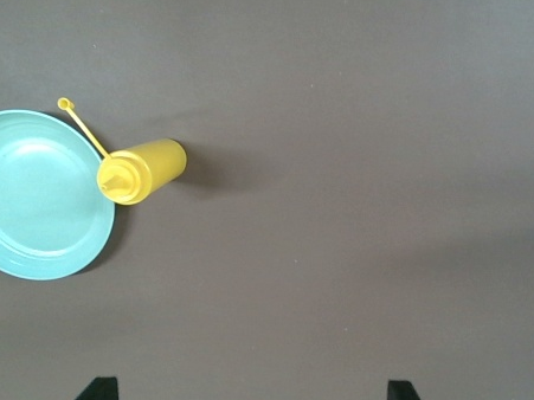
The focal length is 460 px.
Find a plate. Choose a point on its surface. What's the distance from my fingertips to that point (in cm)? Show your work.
Where the fingertips would meet: pixel (257, 390), depth ≈ 16.4 cm
Plate: pixel (27, 206), depth ≈ 54.0 cm
Ahead = object depth − fingertip depth = 54.0 − 16.4 = 37.6 cm
Right of the fingertips ≈ -29.7 cm
Down from the fingertips ≈ -8.0 cm
Straight-line distance = √(ahead² + right² + down²) = √(37.6² + (-29.7)² + (-8.0)²) = 48.6 cm
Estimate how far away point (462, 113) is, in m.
0.503
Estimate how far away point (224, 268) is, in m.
0.557
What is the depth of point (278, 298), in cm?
56.5
